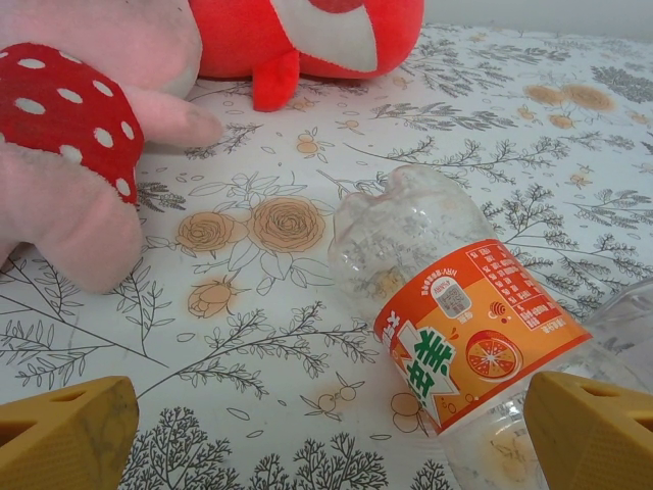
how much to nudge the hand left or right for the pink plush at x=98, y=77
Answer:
10.3 cm left
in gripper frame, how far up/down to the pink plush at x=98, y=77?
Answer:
6.3 cm up
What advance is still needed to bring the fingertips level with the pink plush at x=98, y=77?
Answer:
12.2 cm
